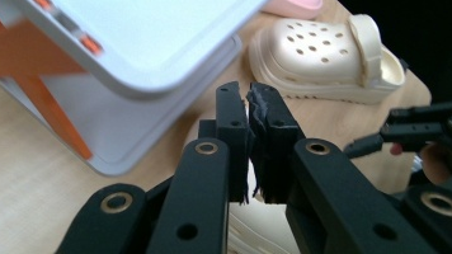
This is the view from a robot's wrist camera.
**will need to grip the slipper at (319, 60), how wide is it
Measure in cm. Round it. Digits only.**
10

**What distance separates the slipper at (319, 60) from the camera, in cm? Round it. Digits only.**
34

